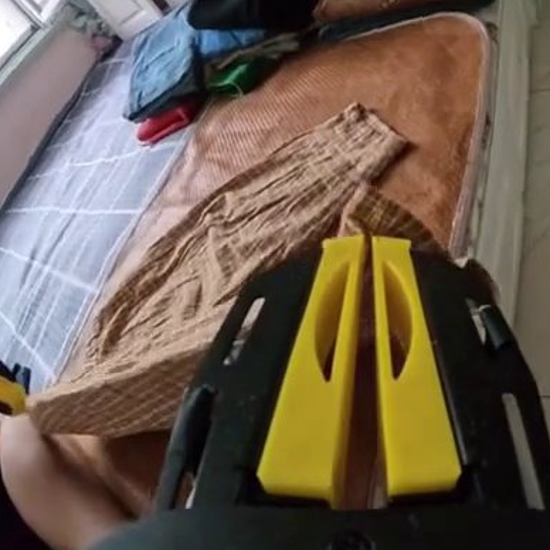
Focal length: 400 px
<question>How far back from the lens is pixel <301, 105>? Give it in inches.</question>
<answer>31.5 in</answer>
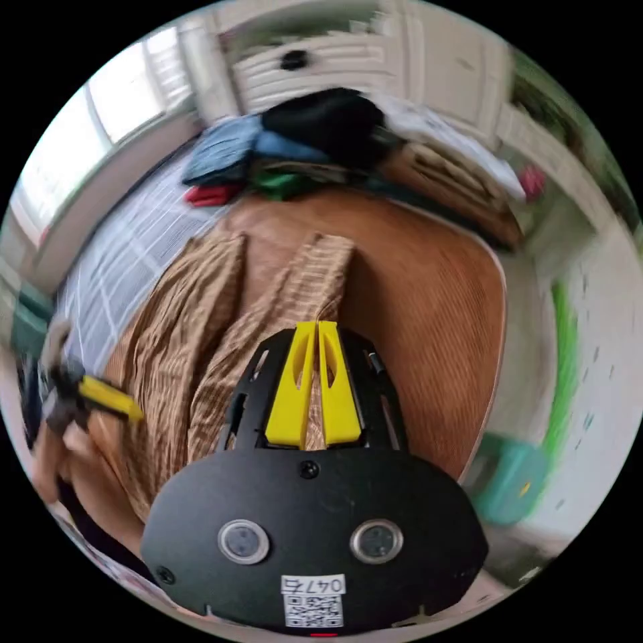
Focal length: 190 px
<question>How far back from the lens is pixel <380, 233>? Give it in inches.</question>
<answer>14.7 in</answer>
